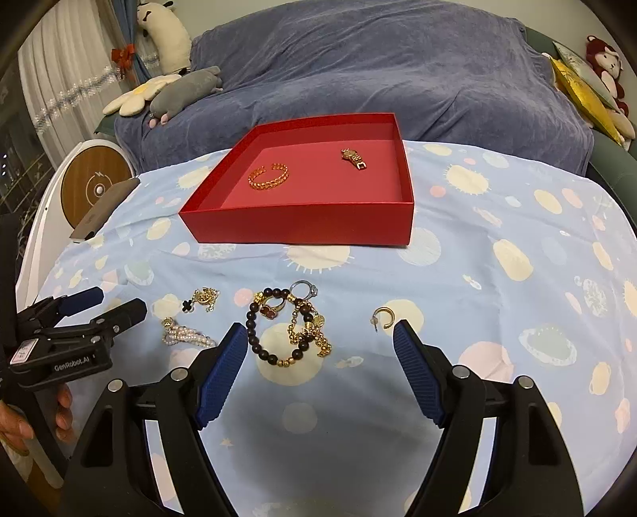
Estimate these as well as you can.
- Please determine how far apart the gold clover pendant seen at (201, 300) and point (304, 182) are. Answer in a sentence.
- My estimate is 19.5cm.
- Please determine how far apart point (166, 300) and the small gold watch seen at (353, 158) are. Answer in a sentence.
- My estimate is 29.2cm.
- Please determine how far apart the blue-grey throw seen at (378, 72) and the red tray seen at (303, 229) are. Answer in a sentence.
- My estimate is 92.2cm.
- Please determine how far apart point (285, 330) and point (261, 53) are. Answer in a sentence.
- My estimate is 140.6cm.
